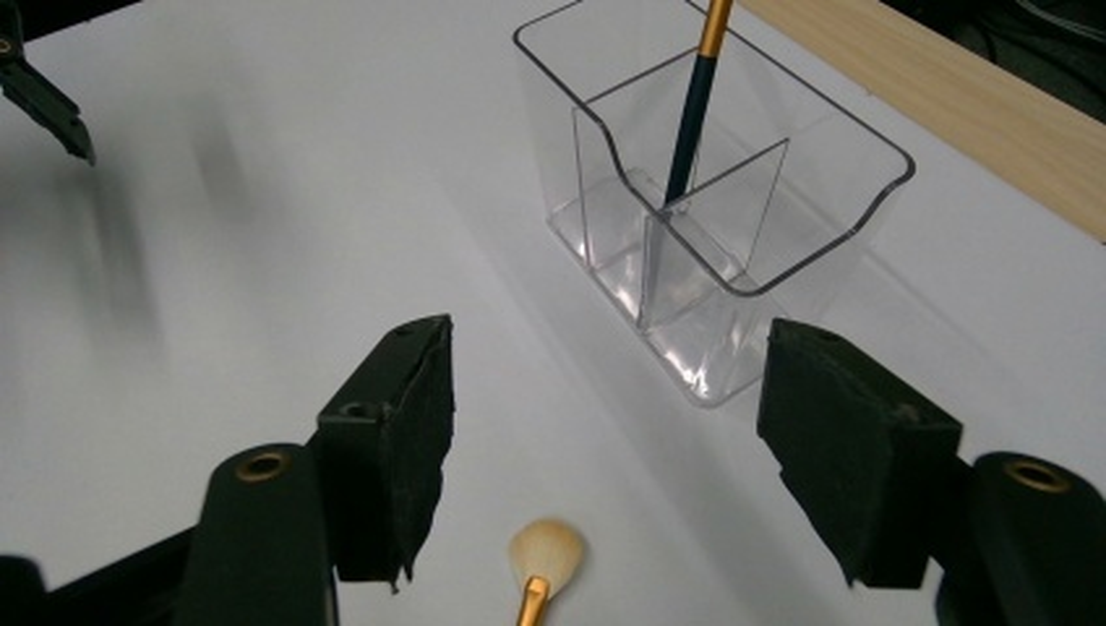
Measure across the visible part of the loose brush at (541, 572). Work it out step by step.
Actual size ~ 2.2 cm
Opposite edges: (515, 572), (575, 572)
Size in pixels = 575 - 515 = 60 px
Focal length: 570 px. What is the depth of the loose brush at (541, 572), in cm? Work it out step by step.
Depth = focal length * actual size / size in pixels = 570 * 2.2 / 60 = 20.9 cm
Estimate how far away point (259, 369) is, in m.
0.262
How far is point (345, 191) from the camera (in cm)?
31.3
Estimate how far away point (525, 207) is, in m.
0.292
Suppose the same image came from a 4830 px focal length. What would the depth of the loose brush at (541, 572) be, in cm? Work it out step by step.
Depth = focal length * actual size / size in pixels = 4830 * 2.2 / 60 = 177.1 cm
